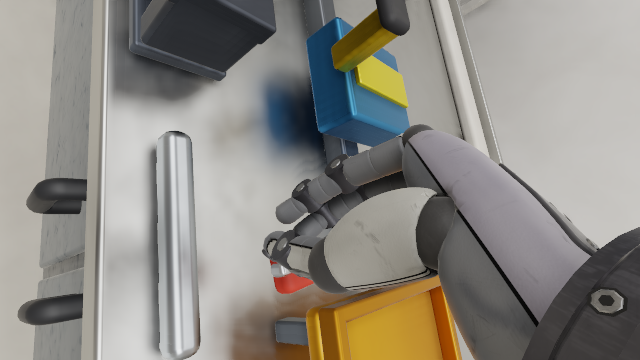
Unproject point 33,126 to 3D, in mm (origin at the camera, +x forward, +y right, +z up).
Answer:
(894, -797, 149)

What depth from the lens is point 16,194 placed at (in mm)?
833

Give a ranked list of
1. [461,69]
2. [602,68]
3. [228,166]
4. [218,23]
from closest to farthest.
[218,23] → [228,166] → [461,69] → [602,68]

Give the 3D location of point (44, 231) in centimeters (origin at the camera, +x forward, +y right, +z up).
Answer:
(72.1, -61.8, -11.6)

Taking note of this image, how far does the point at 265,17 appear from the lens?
0.213 meters

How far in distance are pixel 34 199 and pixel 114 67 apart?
0.226 meters

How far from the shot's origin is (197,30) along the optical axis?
0.208 metres

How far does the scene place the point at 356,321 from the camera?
0.754ft

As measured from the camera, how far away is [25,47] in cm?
92.6

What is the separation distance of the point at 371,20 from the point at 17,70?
111.8 cm

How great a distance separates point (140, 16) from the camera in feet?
0.721

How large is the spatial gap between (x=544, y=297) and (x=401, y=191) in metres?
0.040

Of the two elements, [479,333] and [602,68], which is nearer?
[479,333]

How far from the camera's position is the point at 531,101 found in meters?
1.330

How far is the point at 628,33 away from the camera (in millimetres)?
1144

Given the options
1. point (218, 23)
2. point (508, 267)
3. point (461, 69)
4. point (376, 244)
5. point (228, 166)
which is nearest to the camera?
point (508, 267)

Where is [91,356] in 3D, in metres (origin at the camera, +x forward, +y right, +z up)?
(0.169, -0.120, -0.093)

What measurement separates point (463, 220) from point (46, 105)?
3.962 ft

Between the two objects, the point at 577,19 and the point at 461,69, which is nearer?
the point at 461,69

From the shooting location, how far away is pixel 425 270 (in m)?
0.080

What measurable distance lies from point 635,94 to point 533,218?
59.95 inches

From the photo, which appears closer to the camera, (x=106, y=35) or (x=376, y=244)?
(x=376, y=244)

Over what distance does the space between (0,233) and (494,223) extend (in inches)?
43.56
